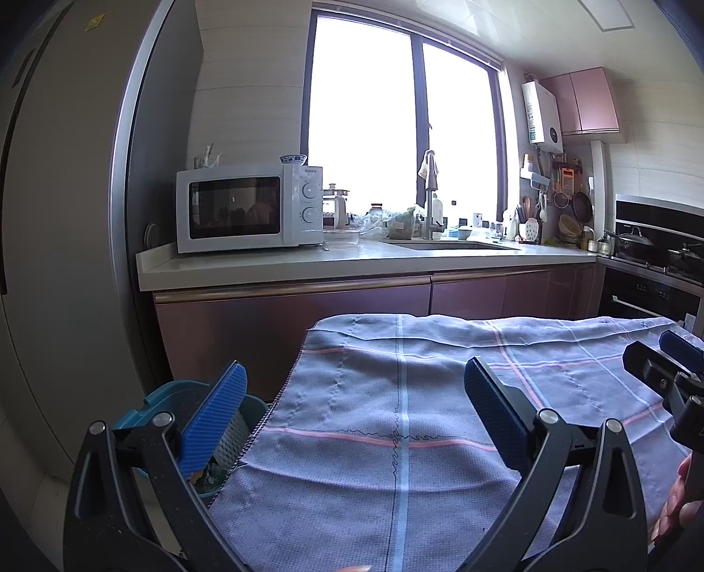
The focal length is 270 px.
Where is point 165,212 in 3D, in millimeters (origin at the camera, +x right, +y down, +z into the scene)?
(-598, -225, 676)

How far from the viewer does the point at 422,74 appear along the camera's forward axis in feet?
4.096

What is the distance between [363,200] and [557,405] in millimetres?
1246

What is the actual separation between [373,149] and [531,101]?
54.24 inches

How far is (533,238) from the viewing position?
152.6 centimetres

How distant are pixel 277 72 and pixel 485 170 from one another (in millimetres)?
1421

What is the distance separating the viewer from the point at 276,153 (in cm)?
102.1

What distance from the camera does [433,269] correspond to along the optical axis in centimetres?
72.5

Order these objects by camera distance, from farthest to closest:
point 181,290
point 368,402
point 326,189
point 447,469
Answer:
point 326,189 → point 181,290 → point 368,402 → point 447,469

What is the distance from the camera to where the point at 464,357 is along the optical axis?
0.344m

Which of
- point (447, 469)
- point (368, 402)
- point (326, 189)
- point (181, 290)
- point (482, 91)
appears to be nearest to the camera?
point (447, 469)

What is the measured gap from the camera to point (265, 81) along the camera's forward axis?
2.983ft

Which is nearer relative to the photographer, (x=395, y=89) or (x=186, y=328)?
(x=186, y=328)

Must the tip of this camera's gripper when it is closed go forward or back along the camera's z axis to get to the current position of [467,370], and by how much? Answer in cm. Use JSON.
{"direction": "back", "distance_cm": 2.3}

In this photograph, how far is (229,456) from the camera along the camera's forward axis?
27.2cm

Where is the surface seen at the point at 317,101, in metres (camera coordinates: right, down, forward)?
(-0.189, -0.916, 1.132)

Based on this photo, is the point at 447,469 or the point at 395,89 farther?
the point at 395,89

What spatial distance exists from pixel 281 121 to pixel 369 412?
1166 millimetres

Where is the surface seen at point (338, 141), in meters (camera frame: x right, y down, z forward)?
(-0.085, -0.708, 1.220)

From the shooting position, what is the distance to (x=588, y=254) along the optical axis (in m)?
1.150

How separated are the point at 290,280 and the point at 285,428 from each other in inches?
16.48

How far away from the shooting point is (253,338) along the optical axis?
1.945ft

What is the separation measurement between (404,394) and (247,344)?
44.5cm

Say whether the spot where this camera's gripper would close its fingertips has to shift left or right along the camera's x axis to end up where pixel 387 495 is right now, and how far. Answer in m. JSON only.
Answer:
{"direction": "right", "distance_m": 0.023}

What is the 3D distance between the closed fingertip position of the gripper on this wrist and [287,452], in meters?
0.128

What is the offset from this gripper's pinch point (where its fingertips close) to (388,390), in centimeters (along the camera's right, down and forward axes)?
(3.5, 8.0, 14.4)

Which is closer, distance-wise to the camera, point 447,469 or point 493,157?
point 447,469
